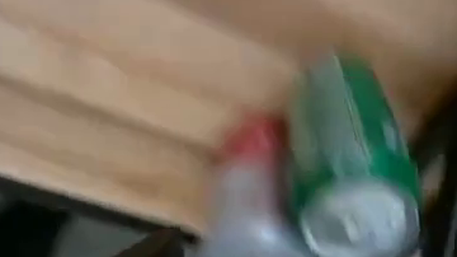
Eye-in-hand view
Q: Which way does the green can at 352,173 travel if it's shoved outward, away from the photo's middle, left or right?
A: right
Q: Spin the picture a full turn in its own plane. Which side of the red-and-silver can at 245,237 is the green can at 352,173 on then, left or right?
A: right
